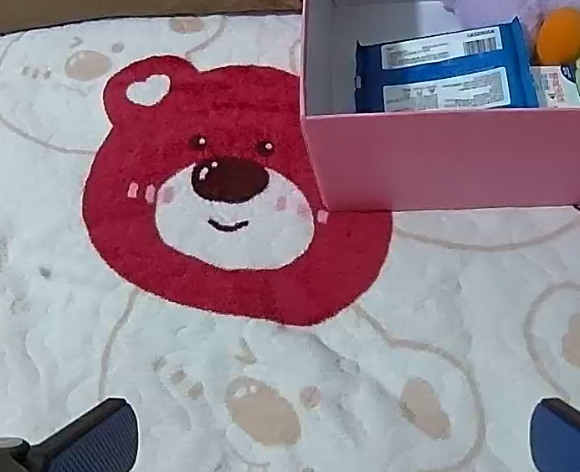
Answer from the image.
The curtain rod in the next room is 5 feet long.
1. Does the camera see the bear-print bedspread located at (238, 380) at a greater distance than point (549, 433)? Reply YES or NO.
YES
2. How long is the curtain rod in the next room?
The curtain rod in the next room is 5 feet long.
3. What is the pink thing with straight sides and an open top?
A pink open box
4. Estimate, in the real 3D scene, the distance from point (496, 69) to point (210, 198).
about 8.5 in
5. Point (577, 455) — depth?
about 4.4 in
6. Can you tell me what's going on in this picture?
A pink open box holding a blue packet and a few other items sits on a pale bedspread printed with a big red bear face, with two dark gripper fingers at the bottom edge.
